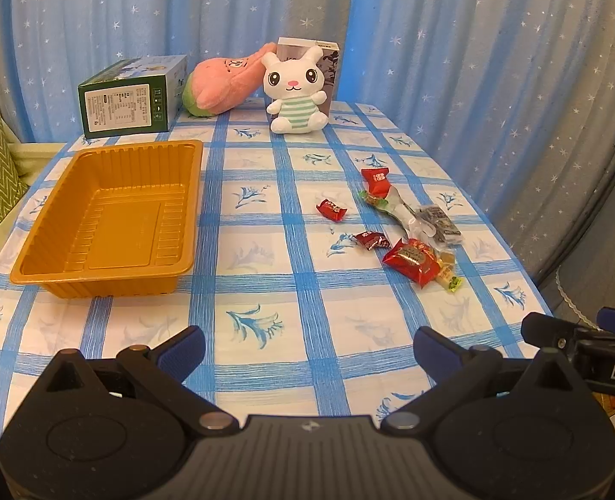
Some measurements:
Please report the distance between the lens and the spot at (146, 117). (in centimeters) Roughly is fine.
57
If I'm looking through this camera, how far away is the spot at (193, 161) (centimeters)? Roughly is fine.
41
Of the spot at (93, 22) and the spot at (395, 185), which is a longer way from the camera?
spot at (93, 22)
